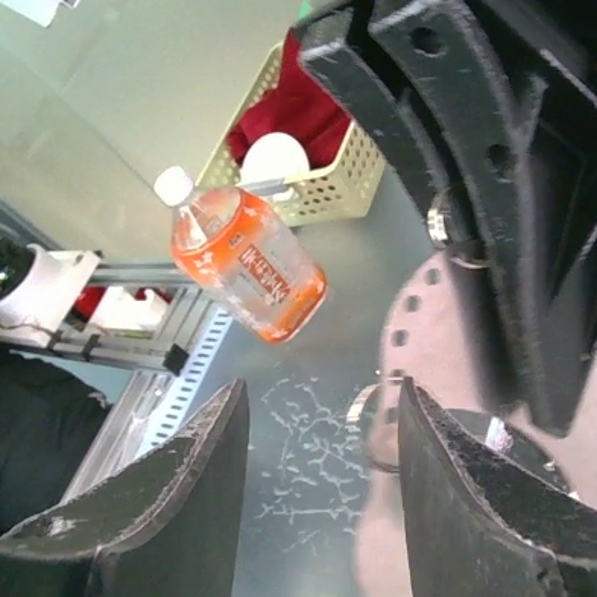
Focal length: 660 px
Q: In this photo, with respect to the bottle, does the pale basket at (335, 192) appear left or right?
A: right
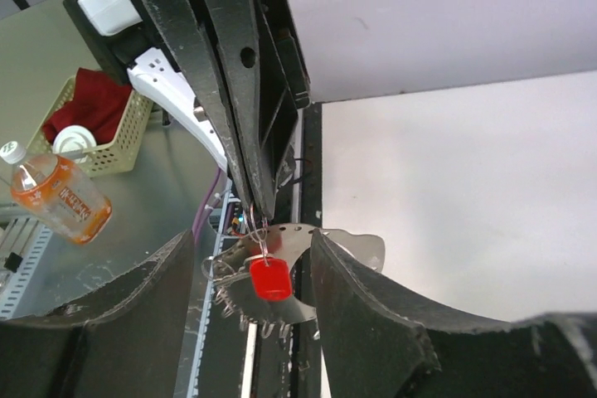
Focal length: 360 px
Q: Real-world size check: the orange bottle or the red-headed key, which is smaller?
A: the red-headed key
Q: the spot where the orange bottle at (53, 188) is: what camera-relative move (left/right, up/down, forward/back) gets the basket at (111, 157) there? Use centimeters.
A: 2.8 cm to the left, then 6.5 cm down, then 15.0 cm back
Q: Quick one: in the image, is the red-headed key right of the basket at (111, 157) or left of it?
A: right
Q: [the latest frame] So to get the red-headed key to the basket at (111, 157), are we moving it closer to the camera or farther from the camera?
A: farther
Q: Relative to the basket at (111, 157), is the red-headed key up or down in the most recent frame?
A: down
